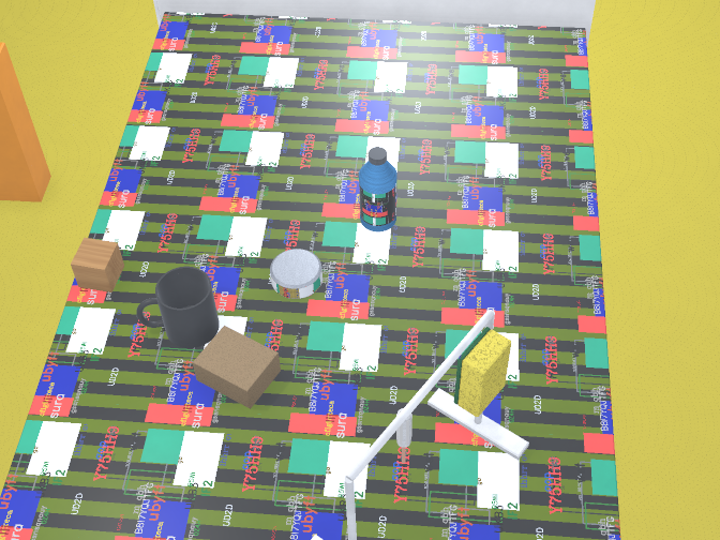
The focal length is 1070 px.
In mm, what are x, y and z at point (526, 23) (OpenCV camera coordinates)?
(341, -506, 2184)

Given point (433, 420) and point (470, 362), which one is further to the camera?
point (433, 420)

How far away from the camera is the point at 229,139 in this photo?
6.532ft

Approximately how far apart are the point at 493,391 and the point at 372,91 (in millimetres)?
842

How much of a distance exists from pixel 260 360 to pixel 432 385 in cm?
38.8

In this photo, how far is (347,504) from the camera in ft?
4.142

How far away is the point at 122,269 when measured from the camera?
5.881 feet

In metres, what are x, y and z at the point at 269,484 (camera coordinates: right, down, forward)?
(-0.130, 0.308, 1.529)

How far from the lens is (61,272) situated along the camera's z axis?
2.866 m

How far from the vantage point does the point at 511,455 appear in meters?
1.547

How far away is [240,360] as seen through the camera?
5.278ft

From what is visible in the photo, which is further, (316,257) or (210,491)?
(316,257)

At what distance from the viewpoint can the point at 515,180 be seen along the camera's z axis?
75.08 inches

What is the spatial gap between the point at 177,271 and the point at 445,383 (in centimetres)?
45.1

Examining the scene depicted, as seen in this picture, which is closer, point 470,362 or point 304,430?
point 470,362

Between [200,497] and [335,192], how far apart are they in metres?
0.626

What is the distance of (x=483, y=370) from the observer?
52.79 inches
